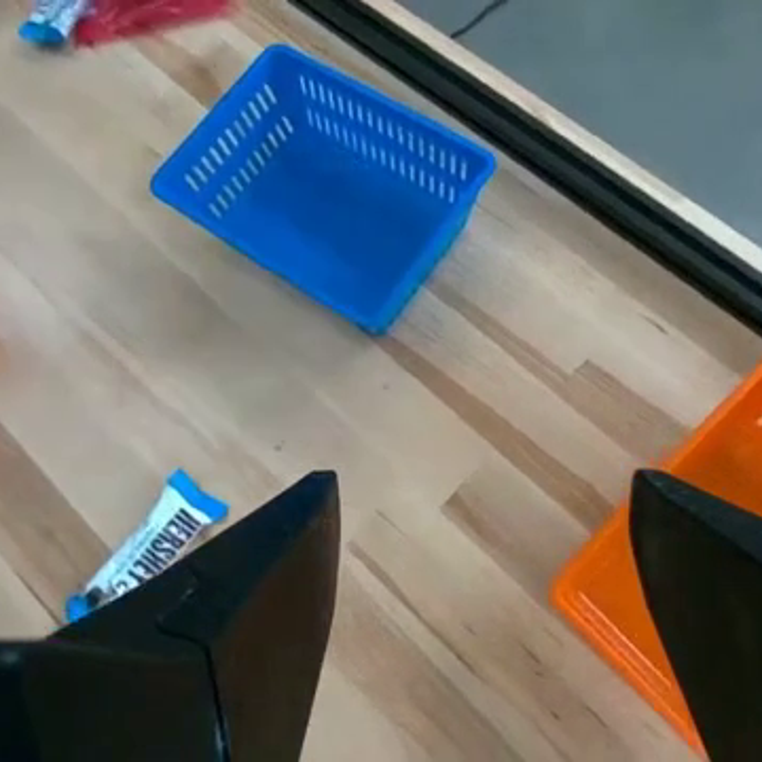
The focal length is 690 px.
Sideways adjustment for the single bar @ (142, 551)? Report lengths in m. I'd say 0.158 m left.
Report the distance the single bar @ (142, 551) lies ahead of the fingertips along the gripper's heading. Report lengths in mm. That'd be 199 mm.
